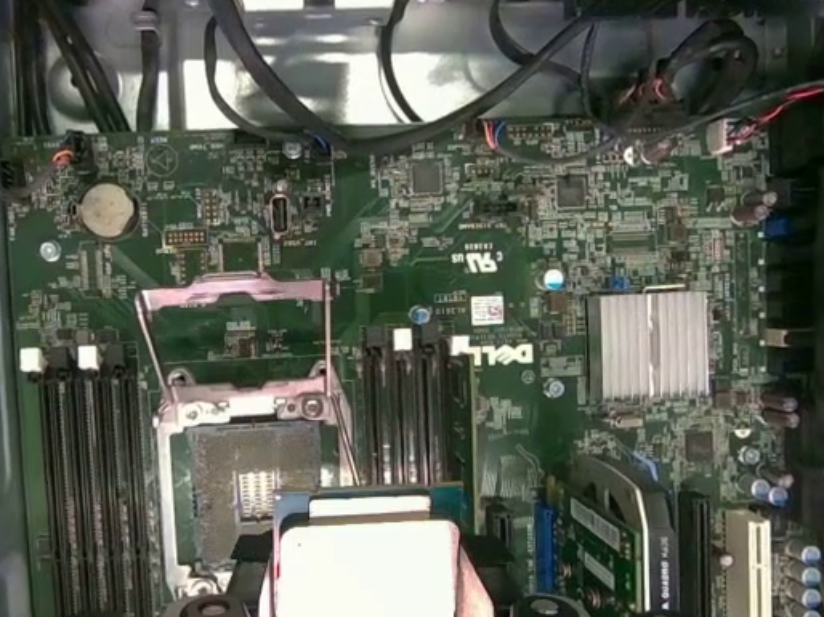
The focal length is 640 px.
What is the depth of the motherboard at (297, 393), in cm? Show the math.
Physical span ≈ 30.7 cm
Opposite edges: (17, 390), (791, 401)
Span in the image = √((791 - 17)² + (401 - 390)²) = 774 px
Depth = focal length × physical span / span in the image = 640 × 30.7 / 774 = 25.4 cm
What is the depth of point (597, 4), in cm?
19.5
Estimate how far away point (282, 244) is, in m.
0.250
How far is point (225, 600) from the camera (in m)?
0.107
